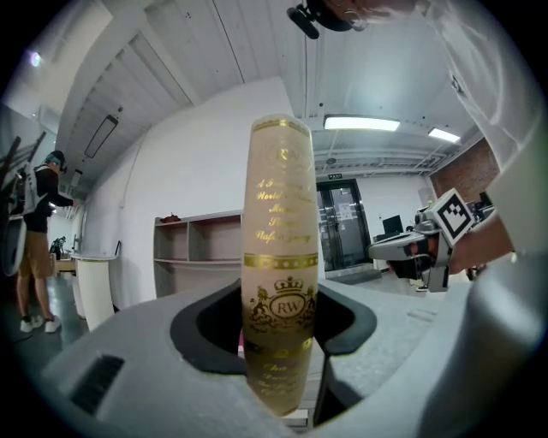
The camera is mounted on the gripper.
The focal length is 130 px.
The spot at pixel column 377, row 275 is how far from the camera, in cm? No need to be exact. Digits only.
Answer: 240
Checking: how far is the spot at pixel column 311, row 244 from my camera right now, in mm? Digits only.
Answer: 78
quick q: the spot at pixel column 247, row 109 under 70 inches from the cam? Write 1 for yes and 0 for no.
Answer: 1
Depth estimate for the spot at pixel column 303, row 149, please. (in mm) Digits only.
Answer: 86
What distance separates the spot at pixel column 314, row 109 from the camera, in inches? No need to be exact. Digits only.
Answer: 60
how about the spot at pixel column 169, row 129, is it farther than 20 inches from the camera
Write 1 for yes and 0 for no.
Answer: 1
